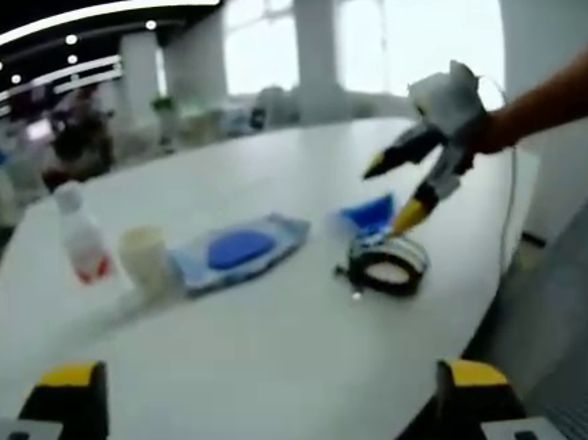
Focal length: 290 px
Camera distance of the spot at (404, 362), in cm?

25.0 cm

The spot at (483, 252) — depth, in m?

0.419 m

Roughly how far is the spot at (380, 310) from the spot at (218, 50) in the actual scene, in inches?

205.5 in

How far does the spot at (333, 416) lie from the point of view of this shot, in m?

0.204 m

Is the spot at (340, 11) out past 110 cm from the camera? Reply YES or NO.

YES

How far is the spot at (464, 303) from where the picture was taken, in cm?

31.7 cm

